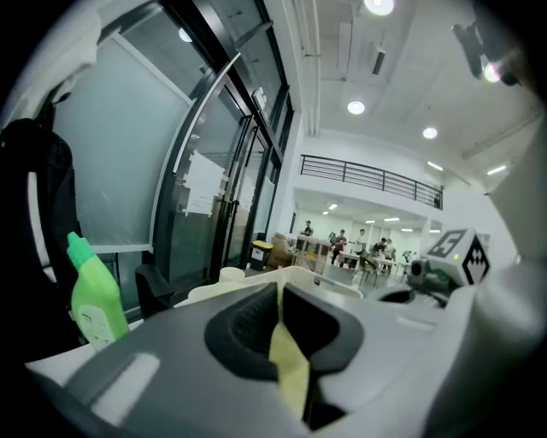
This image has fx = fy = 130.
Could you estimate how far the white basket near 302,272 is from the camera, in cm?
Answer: 43.5 cm
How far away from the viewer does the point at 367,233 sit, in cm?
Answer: 456.3 cm
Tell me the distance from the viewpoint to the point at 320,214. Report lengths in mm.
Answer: 4978 mm
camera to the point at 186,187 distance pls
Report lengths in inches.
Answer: 38.4 in
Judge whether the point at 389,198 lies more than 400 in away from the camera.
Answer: no
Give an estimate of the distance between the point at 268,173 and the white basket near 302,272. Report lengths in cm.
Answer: 274.9 cm
